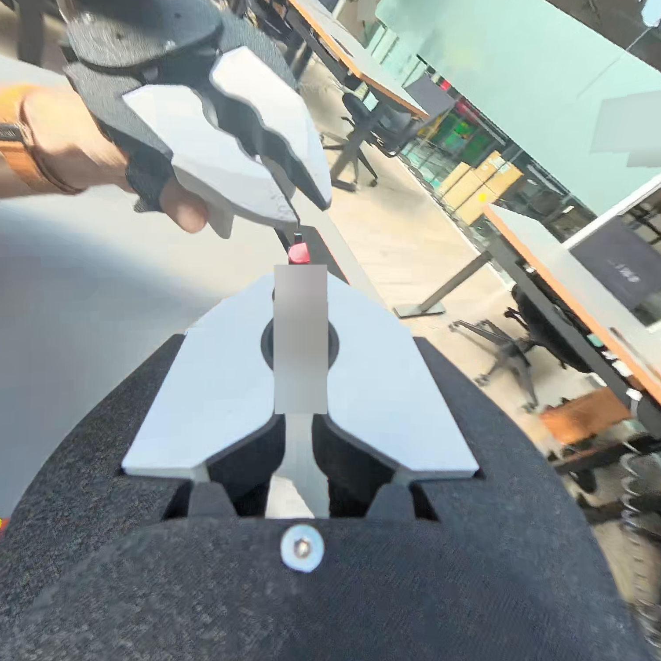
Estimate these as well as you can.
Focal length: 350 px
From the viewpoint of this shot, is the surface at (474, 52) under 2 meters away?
Nope

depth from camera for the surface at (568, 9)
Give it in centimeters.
Roughly 311.5 centimeters

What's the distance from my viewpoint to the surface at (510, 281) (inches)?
Roughly 151.0 inches

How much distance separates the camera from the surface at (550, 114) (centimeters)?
Roughly 330.5 centimeters

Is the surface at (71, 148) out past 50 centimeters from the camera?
Nope

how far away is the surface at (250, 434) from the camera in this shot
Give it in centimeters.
Roughly 6.9 centimeters

